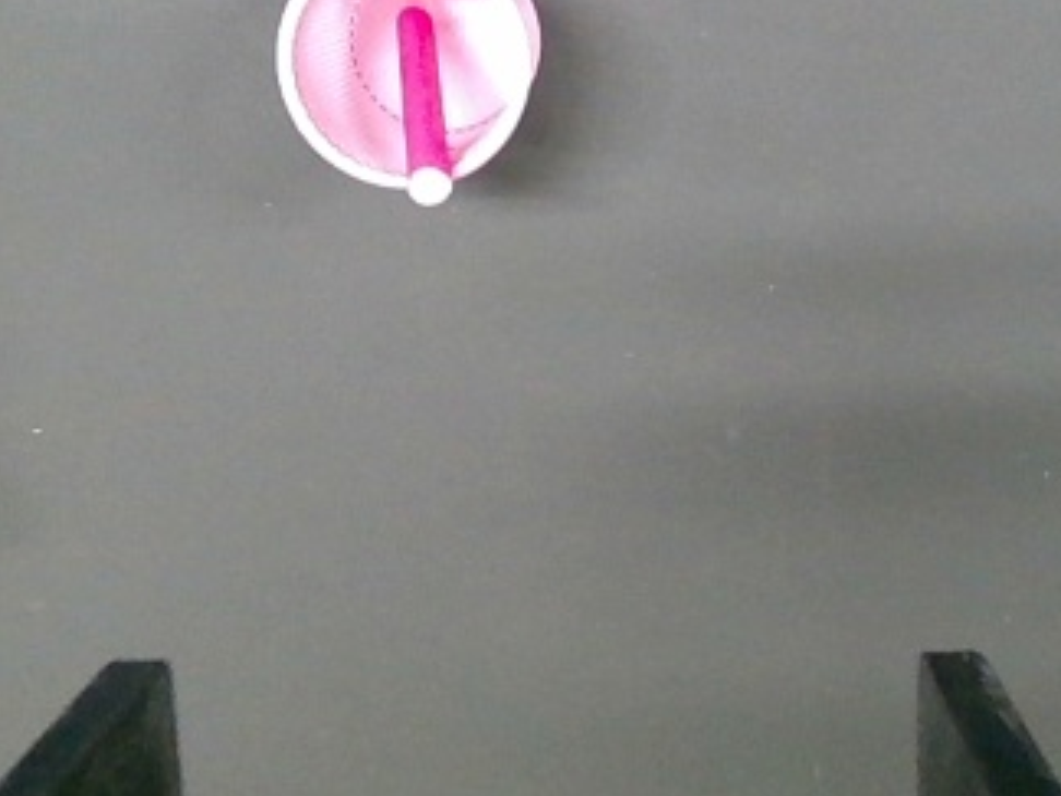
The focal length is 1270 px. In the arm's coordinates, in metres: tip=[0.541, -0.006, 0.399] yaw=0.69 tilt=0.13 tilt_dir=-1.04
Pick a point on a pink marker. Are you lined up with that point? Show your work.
Pink marker: at (430, 162)
Spot straight below the gripper: (626, 203)
Gap right in the picture ≈ -0.065 m
Gap up in the picture ≈ 0.036 m
Picture right, in the arm's axes = (cos(yaw), sin(yaw)) = (cos(0.69), sin(0.69)) = (0.771, 0.637)
Picture up, in the arm's axes = (-sin(yaw), cos(yaw)) = (-0.637, 0.771)
Move = gap right × picture right + gap up × picture up = -0.065 × (0.771, 0.637) + 0.036 × (-0.637, 0.771) = (-0.073, -0.014) m
New position = tip + move = (0.541, -0.006) + (-0.073, -0.014) = (0.468, -0.020) m
Distance to move = √((-0.073)² + (-0.014)²) = 0.074 m
Lined up (within 0.02 m)? 0.074 ≥ 0.02, so no
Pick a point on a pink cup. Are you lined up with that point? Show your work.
Pink cup: at (407, 50)
Spot straight below the gripper: (626, 203)
Gap right in the picture ≈ -0.080 m
Gap up in the picture ≈ 0.073 m
Picture right, in the arm's axes = (cos(yaw), sin(yaw)) = (cos(0.69), sin(0.69)) = (0.771, 0.637)
Picture up, in the arm's axes = (-sin(yaw), cos(yaw)) = (-0.637, 0.771)
Move = gap right × picture right + gap up × picture up = -0.080 × (0.771, 0.637) + 0.073 × (-0.637, 0.771) = (-0.108, 0.005) m
New position = tip + move = (0.541, -0.006) + (-0.108, 0.005) = (0.433, -0.001) m
Distance to move = √((-0.108)² + 0.005²) = 0.108 m
Lined up (within 0.02 m)? 0.108 ≥ 0.02, so no
